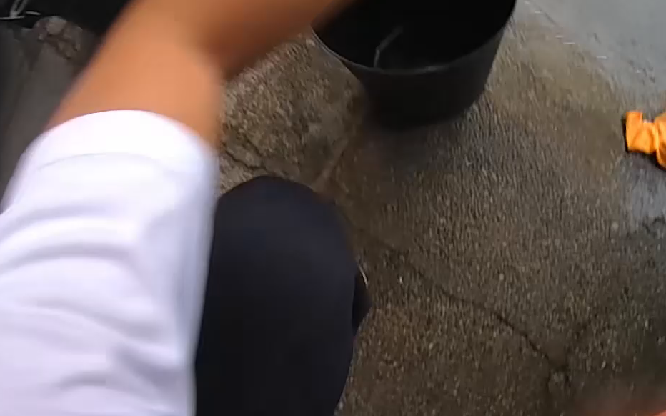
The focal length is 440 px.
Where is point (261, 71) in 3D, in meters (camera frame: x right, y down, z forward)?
(-0.133, -0.254, 0.776)

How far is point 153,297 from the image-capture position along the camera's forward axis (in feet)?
0.439

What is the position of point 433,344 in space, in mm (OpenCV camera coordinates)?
(154, 209, 638)

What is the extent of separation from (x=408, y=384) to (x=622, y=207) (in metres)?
0.448

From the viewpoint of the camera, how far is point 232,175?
770 mm

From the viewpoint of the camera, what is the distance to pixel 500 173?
25.14 inches

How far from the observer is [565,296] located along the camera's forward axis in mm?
589

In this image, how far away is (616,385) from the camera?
0.545m

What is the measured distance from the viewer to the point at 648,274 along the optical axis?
0.554m

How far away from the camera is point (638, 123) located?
0.571 metres

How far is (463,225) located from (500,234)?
0.057 meters

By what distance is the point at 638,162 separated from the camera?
1.893 feet

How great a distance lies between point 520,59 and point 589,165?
20.5cm

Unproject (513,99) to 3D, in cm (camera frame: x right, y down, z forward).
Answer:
(27.8, -18.4, 64.5)

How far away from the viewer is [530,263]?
611 millimetres
